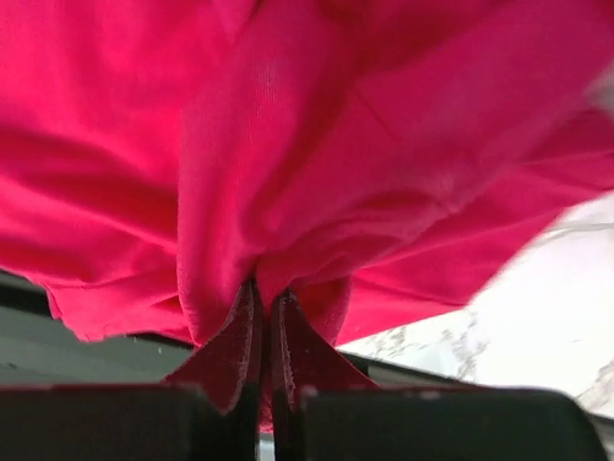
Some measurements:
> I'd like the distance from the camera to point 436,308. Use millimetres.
~236 mm.
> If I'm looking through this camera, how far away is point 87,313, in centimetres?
~22.6 cm.
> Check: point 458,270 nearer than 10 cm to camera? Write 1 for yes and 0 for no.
0
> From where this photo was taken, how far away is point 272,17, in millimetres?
~138 mm.
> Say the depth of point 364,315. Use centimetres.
~23.7 cm.
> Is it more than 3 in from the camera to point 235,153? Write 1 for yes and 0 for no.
1
